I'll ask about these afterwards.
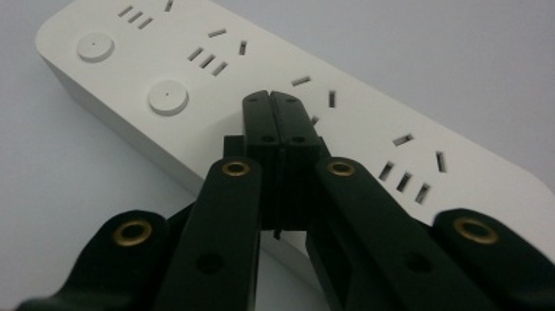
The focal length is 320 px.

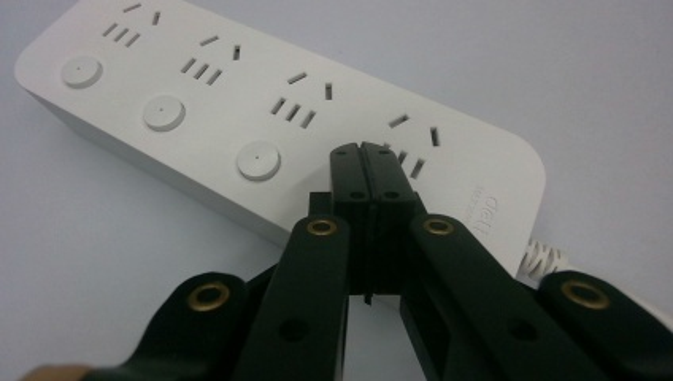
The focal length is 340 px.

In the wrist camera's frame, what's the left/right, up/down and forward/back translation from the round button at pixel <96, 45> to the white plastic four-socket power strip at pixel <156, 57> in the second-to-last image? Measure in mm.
Right 24 millimetres; down 5 millimetres; back 1 millimetre.
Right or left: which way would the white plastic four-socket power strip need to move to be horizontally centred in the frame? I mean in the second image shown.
Right.
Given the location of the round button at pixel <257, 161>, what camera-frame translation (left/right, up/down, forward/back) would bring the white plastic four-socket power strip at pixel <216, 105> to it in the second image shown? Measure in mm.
Right 18 millimetres; down 21 millimetres; back 12 millimetres.
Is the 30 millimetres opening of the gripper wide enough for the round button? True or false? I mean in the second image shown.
True.
